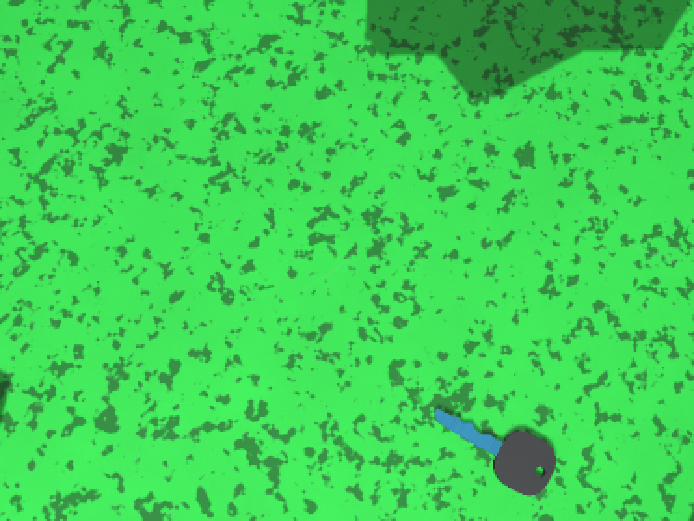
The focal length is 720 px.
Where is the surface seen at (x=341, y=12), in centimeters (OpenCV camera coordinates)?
(-0.2, -10.5, 31.1)

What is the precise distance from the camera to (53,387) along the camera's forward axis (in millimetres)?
276

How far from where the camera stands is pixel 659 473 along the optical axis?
0.877 ft

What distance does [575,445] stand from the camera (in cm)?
27.0

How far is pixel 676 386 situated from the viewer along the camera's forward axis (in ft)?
0.90

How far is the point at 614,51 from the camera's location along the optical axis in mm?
307

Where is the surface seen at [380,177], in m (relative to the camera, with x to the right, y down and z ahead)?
(0.014, -0.033, 0.295)

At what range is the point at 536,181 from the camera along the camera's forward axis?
0.965 ft

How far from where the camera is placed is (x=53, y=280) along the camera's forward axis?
0.937 feet

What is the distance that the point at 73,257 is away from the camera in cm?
28.8
